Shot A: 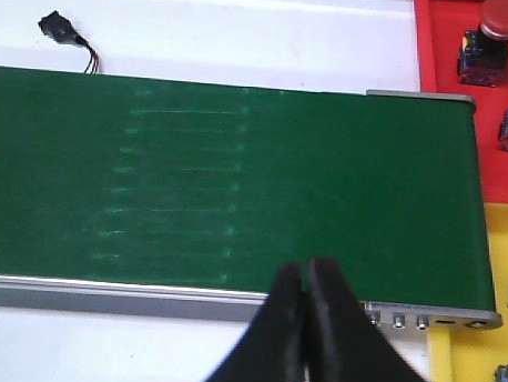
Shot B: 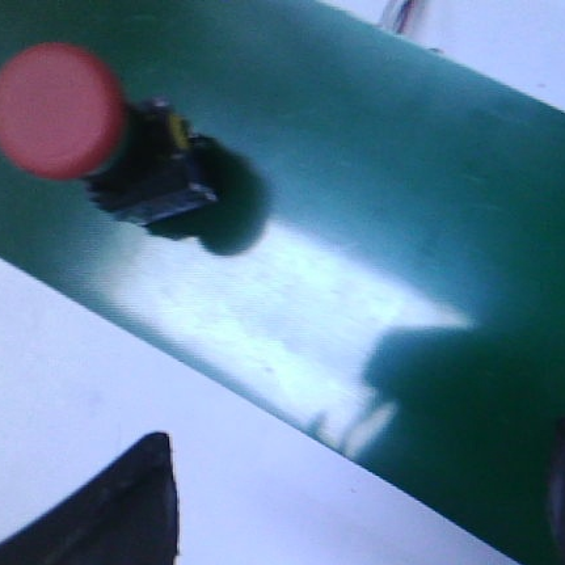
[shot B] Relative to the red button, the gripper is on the right.
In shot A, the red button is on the right.
